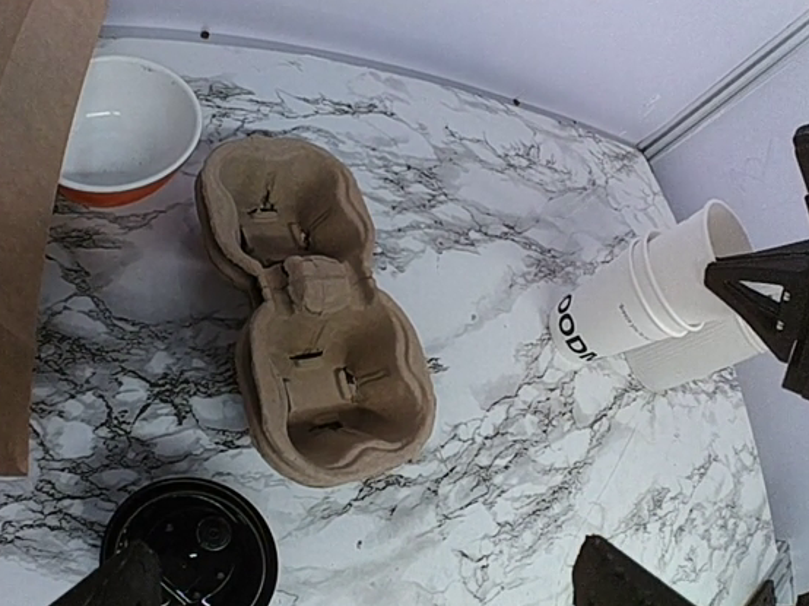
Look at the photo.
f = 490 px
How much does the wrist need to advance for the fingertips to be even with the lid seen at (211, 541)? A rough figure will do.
0.10 metres
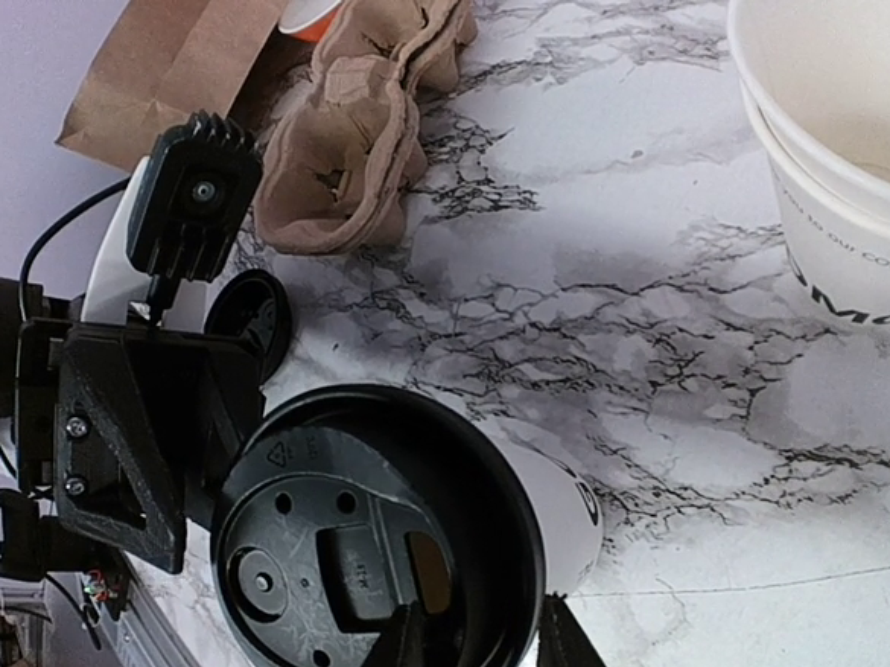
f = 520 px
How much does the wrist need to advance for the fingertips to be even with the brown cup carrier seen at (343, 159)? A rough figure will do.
0.27 metres
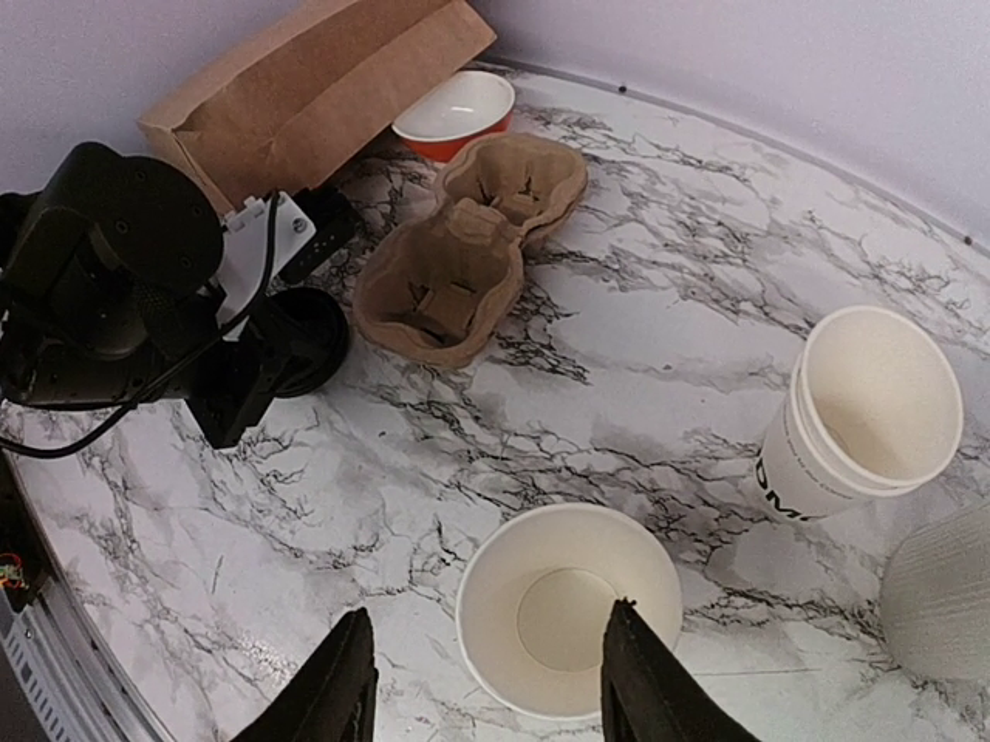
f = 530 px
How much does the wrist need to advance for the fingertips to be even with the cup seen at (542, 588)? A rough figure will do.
0.14 metres
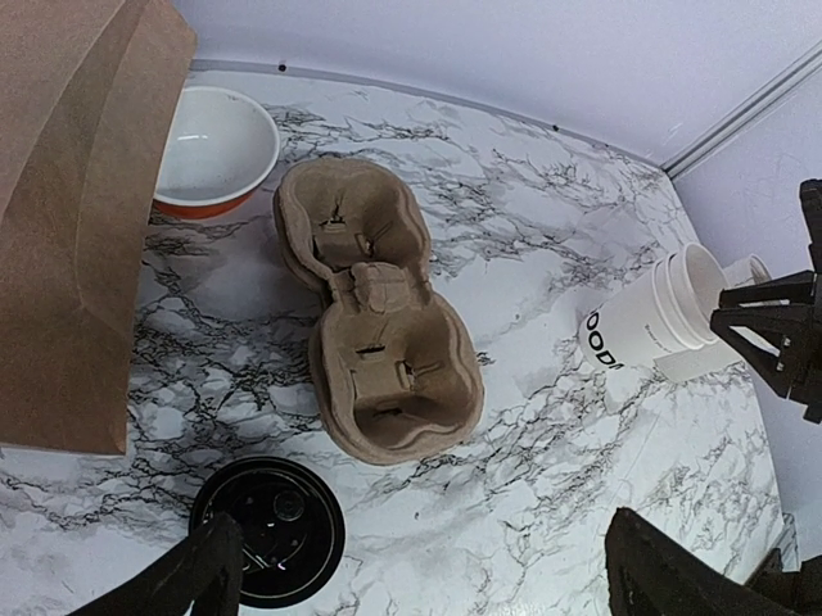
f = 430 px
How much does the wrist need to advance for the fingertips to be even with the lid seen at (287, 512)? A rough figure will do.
0.10 metres
